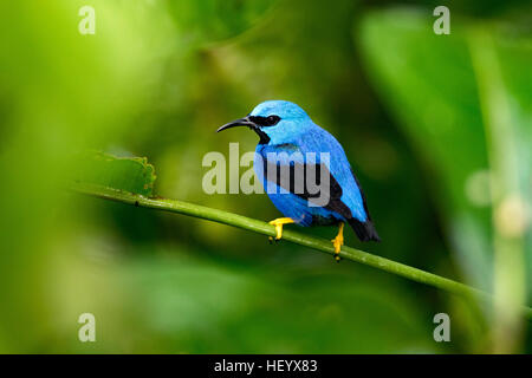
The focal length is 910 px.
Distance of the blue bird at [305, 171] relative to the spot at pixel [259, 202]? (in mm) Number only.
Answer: 52
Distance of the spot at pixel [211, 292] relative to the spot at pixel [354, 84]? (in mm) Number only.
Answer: 175
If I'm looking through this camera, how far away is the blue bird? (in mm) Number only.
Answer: 391
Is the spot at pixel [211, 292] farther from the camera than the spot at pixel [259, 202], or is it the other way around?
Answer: spot at pixel [259, 202]
